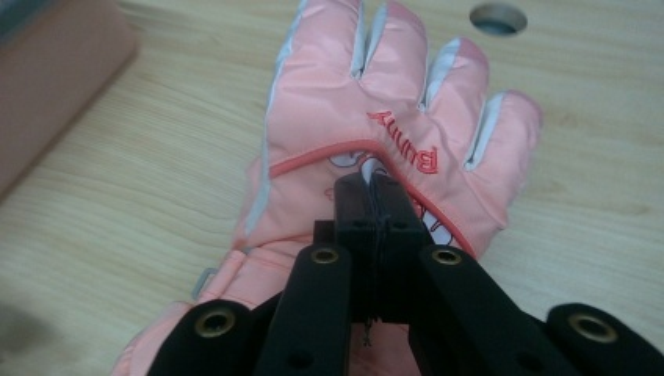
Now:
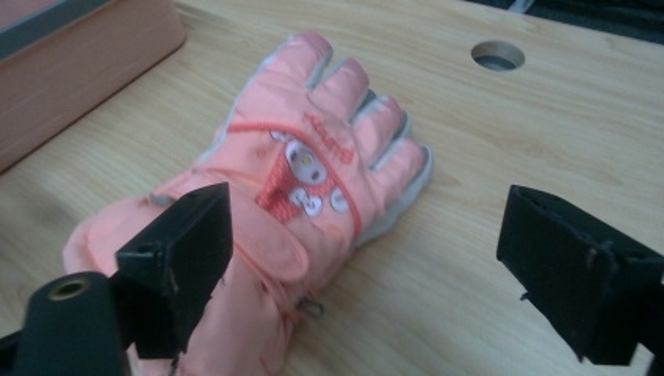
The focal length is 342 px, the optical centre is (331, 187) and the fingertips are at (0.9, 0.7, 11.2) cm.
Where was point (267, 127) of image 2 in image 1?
[323, 154]
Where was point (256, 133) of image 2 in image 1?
[310, 168]
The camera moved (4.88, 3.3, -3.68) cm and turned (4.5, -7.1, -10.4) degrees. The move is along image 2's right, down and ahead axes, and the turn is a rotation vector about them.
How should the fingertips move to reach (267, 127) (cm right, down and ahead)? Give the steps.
In image 1: (323, 154)
Lens distortion: small
With the camera's turn undone = (323, 154) rotated by (-4.5, 7.1, 10.4) degrees = (369, 184)
Shift in x = 369 − 267 = 102 px
Pixels from centre = 369 − 331 = 38 px
Depth = (focal length × move right − pixels from centre × move ahead) / shift = (342 × 4.88 − 38 × (-3.68)) / 102 = (1668.96 − (-139.84)) / 102 = 1808.8 / 102 = 17.7 cm
Right of the camera = (x − centre x) × depth / focal length = (267 − 331) × 17.7 / 342 = -3.3 cm
Down from the camera = (y − centre y) × depth / focal length = (127 − 187) × 17.7 / 342 = -3.1 cm
From the fingertips = (right, down, depth) − fingertips = (-3.3, -3.1, 17.7) − (0.9, 0.7, 11.2) = (-4.2, -3.8, 6.5) cm
Between the fingers? no
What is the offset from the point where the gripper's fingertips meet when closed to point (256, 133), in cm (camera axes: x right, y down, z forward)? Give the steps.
In image 1: (310, 168)
Lens distortion: small
With the camera's turn undone = (310, 168) rotated by (-4.5, 7.1, 10.4) degrees = (354, 195)
Shift in x = 354 − 256 = 98 px
Pixels from centre = 354 − 331 = 23 px
Depth = (focal length × move right − pixels from centre × move ahead) / shift = (342 × 4.88 − 23 × (-3.68)) / 98 = (1668.96 − (-84.64)) / 98 = 1753.6 / 98 = 17.9 cm
Right of the camera = (x − centre x) × depth / focal length = (256 − 331) × 17.9 / 342 = -3.9 cm
Down from the camera = (y − centre y) × depth / focal length = (133 − 187) × 17.9 / 342 = -2.8 cm
From the fingertips = (right, down, depth) − fingertips = (-3.9, -2.8, 17.9) − (0.9, 0.7, 11.2) = (-4.8, -3.5, 6.7) cm
Between the fingers? no
